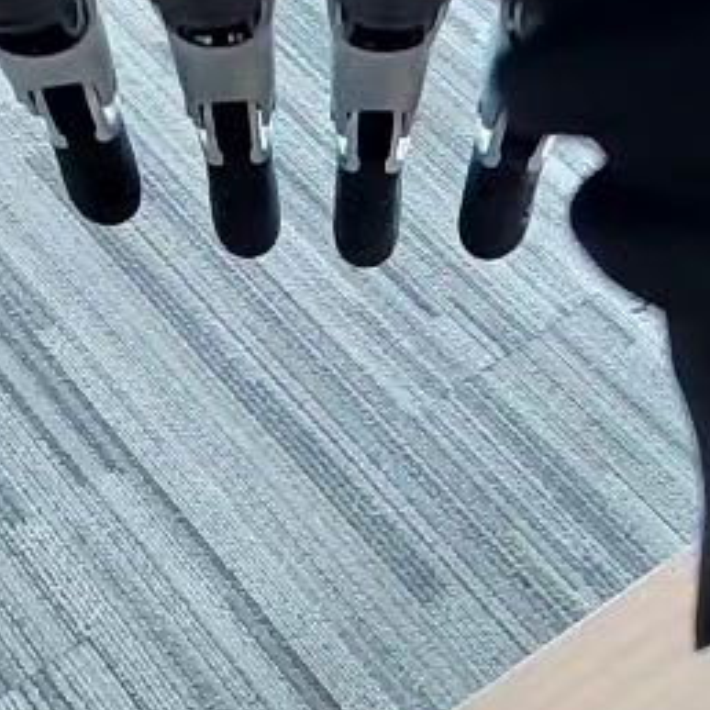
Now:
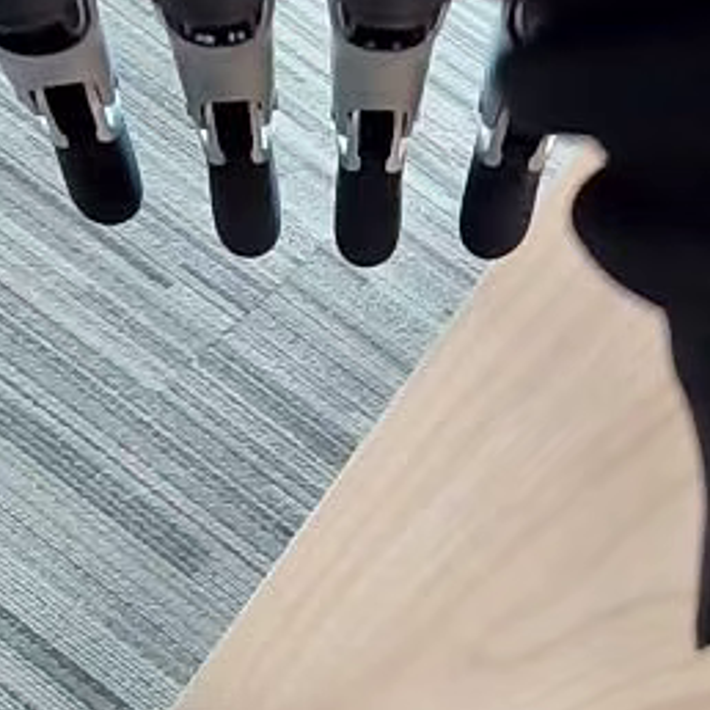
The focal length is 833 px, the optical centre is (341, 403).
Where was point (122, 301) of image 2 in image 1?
[389, 324]
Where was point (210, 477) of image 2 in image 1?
[454, 510]
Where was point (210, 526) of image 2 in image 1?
[449, 560]
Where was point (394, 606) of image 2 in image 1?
out of view
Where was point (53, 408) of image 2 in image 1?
[315, 414]
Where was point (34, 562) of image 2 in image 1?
[280, 558]
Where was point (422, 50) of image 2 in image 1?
on the gripper
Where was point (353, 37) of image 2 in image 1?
on the gripper
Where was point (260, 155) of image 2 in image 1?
on the gripper
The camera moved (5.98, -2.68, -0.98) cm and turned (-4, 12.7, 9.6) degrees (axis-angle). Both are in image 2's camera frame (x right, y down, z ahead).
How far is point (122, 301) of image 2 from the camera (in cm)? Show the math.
In image 1: (389, 324)
Lens distortion: small
Without the rotation = (389, 324) rotated by (4, -12.7, -9.6) degrees = (184, 272)
Shift in x = 184 − 122 = 62 px
Pixels from centre = 184 − 341 = -157 px
Depth = (focal length × move right − pixels from centre × move ahead) / shift = (833 × 5.98 − (-157) × (-0.98)) / 62 = (4981.34 − 153.86) / 62 = 4827.48 / 62 = 77.9 cm
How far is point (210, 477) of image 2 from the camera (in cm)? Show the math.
In image 1: (454, 510)
Lens distortion: small
Without the rotation = (454, 510) rotated by (4, -12.7, -9.6) degrees = (280, 446)
Shift in x = 280 − 210 = 70 px
Pixels from centre = 280 − 341 = -61 px
Depth = (focal length × move right − pixels from centre × move ahead) / shift = (833 × 5.98 − (-61) × (-0.98)) / 70 = (4981.34 − 59.78) / 70 = 4921.56 / 70 = 70.3 cm
